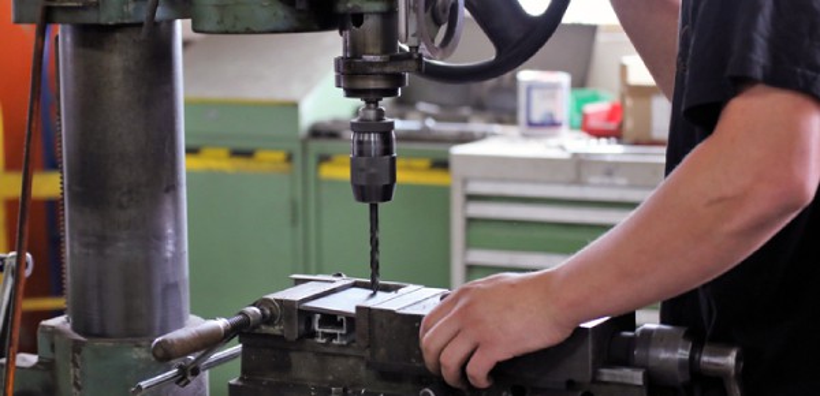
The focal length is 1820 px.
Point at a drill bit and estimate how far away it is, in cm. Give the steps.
Location: (375, 247)
Opposite edges: (373, 204), (375, 292)
Apparent size = √((375 - 373)² + (292 - 204)²) = 88 px
True size ≈ 9.6 cm
Distance from the camera = focal length · true size / apparent size = 1820 · 9.6 / 88 = 198.5 cm
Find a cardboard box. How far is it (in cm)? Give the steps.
Location: (643, 105)
Opposite edges: (630, 56), (652, 144)
Apparent size = √((652 - 630)² + (144 - 56)²) = 91 px
True size ≈ 19.1 cm
Distance from the camera = focal length · true size / apparent size = 1820 · 19.1 / 91 = 382.0 cm
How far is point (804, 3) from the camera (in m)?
1.75
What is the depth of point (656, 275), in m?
1.75
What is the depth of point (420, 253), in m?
4.03
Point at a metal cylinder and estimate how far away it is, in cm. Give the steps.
Location: (123, 180)
Opposite edges: (120, 27), (129, 336)
Apparent size = √((129 - 120)² + (336 - 27)²) = 309 px
True size ≈ 33.0 cm
Distance from the camera = focal length · true size / apparent size = 1820 · 33.0 / 309 = 194.4 cm
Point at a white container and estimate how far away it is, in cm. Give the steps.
Location: (543, 103)
Opposite edges: (543, 135), (544, 71)
Apparent size = √((544 - 543)² + (135 - 71)²) = 64 px
True size ≈ 14.2 cm
Distance from the camera = focal length · true size / apparent size = 1820 · 14.2 / 64 = 403.8 cm
